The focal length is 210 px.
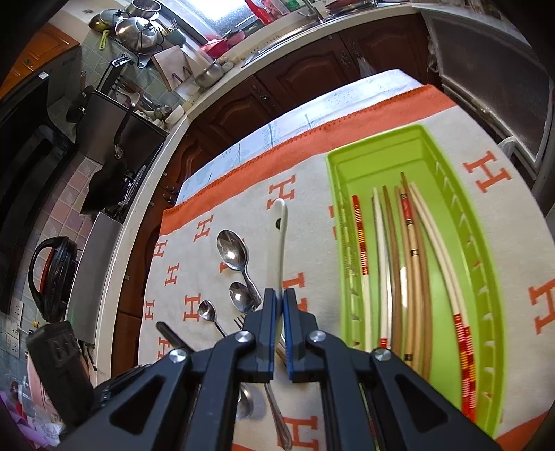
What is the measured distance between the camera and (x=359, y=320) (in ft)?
0.486

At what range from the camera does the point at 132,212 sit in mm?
471

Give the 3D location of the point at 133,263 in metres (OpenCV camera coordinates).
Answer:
(-0.375, 0.063, 0.453)

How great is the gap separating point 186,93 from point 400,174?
110.8cm

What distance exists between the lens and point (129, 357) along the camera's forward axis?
364 millimetres

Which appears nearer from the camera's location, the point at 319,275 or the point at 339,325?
the point at 339,325

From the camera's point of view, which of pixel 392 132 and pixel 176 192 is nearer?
pixel 392 132

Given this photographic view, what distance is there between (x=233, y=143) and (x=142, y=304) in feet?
2.507

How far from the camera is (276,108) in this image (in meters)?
0.744

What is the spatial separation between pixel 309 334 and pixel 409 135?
210mm

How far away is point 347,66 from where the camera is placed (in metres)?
0.564

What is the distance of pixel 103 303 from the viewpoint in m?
0.351

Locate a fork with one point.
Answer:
(239,321)

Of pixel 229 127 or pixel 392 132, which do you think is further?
pixel 229 127

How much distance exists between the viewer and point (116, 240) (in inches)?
18.13

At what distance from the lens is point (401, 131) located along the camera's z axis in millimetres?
169

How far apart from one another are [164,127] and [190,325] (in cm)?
97.1

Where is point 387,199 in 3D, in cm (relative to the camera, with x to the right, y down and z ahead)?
(11.0, -3.9, 19.0)
